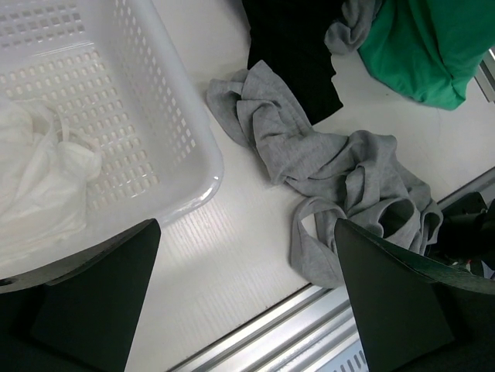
the depth move for the white garment at (45, 170) to reach the fabric at (346, 35), relative to the camera, is farther
Relative to the black garment at (289, 29), the white garment at (45, 170) in camera depth is closer.
The fabric at (346, 35) sits, compared with the basket at (100, 58), to the right in the photo.
